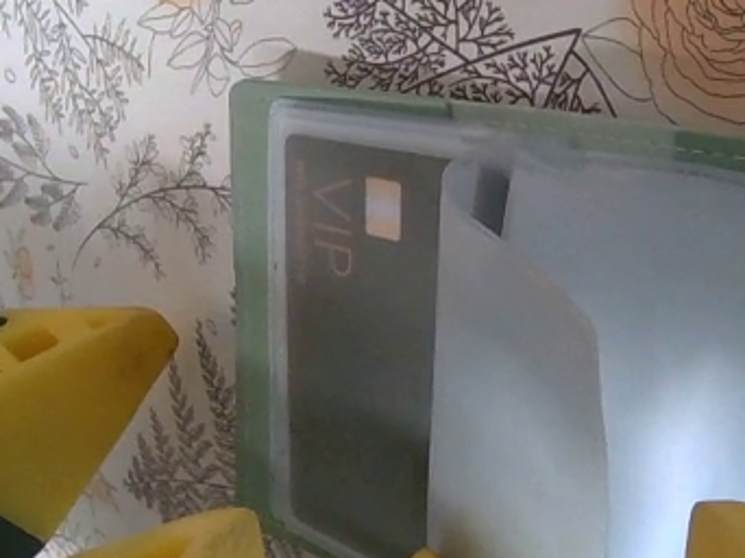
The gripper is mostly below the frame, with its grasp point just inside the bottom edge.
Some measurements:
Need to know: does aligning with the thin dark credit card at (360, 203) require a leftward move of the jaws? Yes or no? Yes
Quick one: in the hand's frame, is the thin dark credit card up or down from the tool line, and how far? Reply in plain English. Moving 0.7cm up aligns it.
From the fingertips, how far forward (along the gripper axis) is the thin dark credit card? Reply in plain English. 7.7cm ahead.
